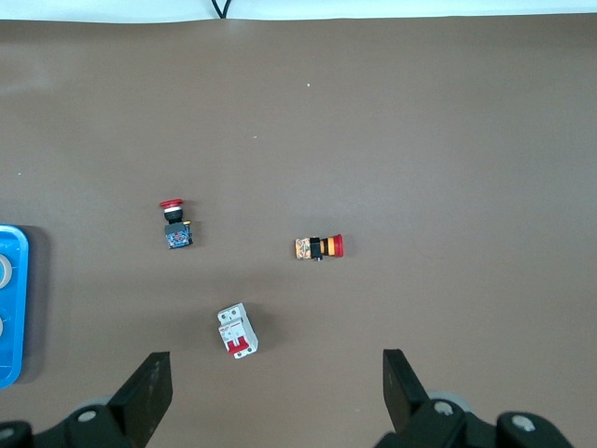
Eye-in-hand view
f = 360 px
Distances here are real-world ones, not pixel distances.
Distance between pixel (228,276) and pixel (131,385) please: 0.496 metres
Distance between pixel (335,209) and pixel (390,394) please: 0.486 metres
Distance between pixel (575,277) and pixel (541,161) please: 0.207 metres
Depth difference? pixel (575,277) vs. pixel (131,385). 0.495 metres
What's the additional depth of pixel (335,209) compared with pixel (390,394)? 0.476 metres
